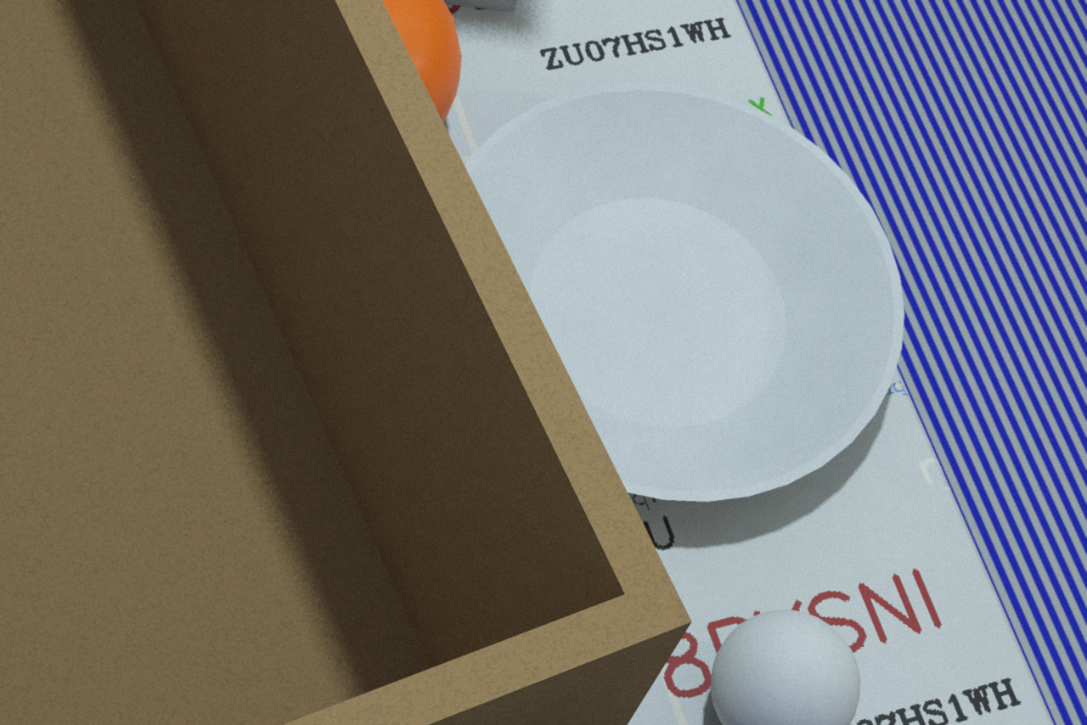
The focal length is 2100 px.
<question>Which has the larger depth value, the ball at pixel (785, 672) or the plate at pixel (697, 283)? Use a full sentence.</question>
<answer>Of the ball at pixel (785, 672) and the plate at pixel (697, 283), the one farther from the camera is the plate.</answer>
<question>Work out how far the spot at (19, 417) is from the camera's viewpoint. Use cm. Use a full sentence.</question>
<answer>The depth of the spot at (19, 417) is 58.1 centimetres.</answer>
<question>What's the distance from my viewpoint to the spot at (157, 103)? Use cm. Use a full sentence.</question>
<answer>As far as I can tell, the spot at (157, 103) is 63.5 centimetres from the camera.</answer>
